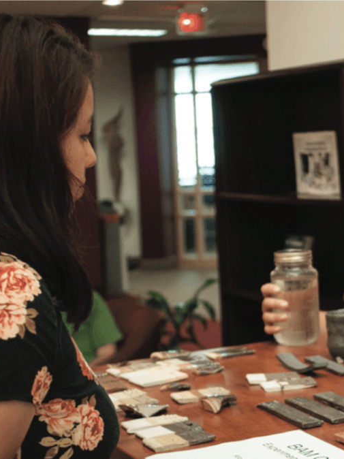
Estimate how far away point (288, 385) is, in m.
1.305
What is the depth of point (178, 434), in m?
1.051
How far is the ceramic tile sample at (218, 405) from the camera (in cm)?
120.4
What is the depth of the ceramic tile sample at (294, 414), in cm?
113.4
